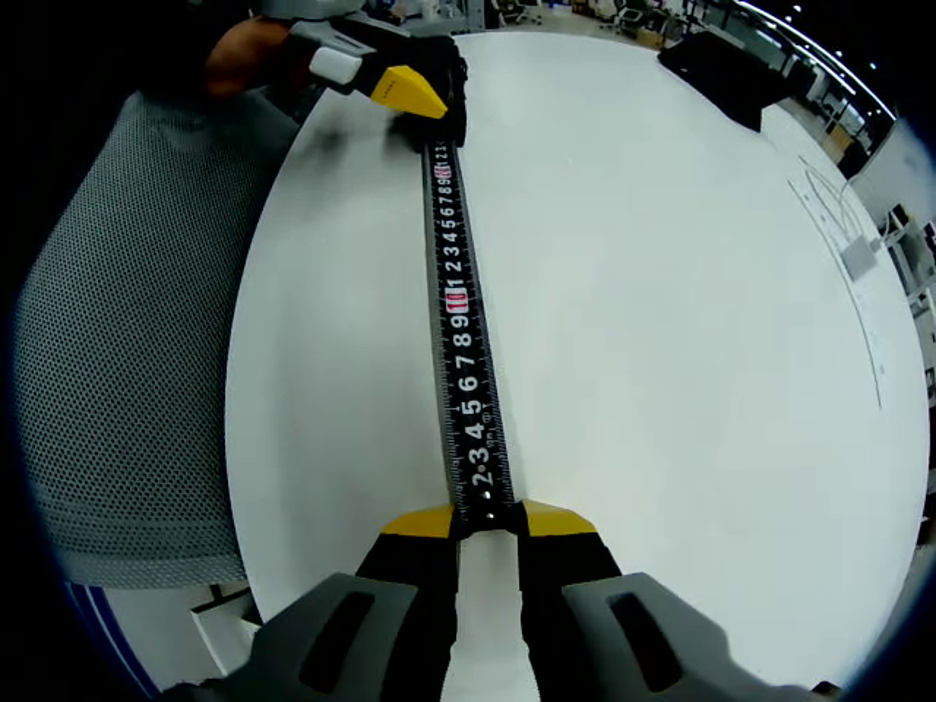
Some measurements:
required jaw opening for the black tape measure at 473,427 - 2.4cm
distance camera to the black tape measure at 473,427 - 12.2cm
